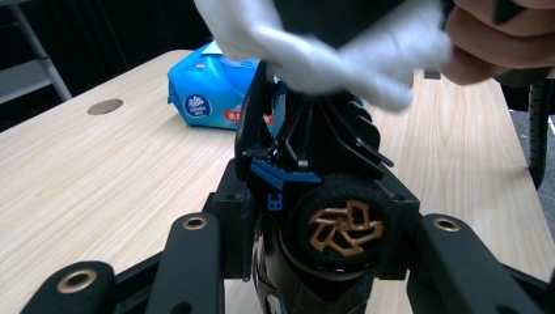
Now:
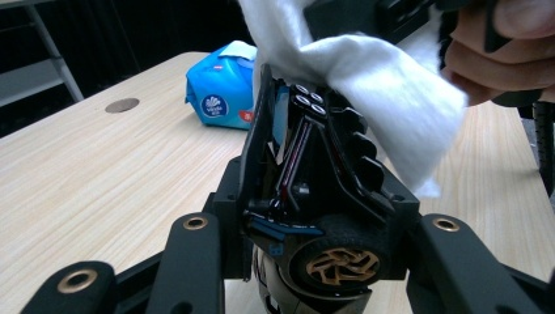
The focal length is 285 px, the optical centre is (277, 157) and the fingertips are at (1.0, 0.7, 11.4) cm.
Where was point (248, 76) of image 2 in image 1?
[230, 75]
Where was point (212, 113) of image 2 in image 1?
[196, 113]
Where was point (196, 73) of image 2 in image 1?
[178, 73]
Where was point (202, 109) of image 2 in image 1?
[185, 109]
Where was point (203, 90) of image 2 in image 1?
[185, 90]
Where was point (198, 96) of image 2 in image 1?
[180, 96]
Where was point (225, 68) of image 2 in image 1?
[208, 67]
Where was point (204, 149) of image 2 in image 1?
[188, 151]
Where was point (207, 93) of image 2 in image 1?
[189, 93]
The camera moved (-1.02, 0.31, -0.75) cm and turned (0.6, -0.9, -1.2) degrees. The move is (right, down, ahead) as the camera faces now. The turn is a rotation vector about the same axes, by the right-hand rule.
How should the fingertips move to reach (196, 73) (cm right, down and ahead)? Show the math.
In image 1: (178, 73)
Lens distortion: small, but there's too little parallax to triangulate reliably
Depth by eye ≈ 32.6 cm
Right of the camera = (x − centre x) × depth / focal length = (196 − 277) × 32.6 / 285 = -9.3 cm
Down from the camera = (y − centre y) × depth / focal length = (73 − 157) × 32.6 / 285 = -9.6 cm
Offset = (right, down, depth) − fingertips = (-9.3, -9.6, 32.6) − (1.0, 0.7, 11.4) = (-10.3, -10.3, 21.2) cm
Is that point where the fingertips would close? no
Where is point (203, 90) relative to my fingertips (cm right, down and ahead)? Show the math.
In image 1: (185, 90)
Lens distortion: small, but there's too little parallax to triangulate reliably
Depth by eye ≈ 32.4 cm
Right of the camera = (x − centre x) × depth / focal length = (203 − 277) × 32.4 / 285 = -8.4 cm
Down from the camera = (y − centre y) × depth / focal length = (90 − 157) × 32.4 / 285 = -7.6 cm
Offset = (right, down, depth) − fingertips = (-8.4, -7.6, 32.4) − (1.0, 0.7, 11.4) = (-9.4, -8.3, 21.0) cm
Is that point where the fingertips would close? no
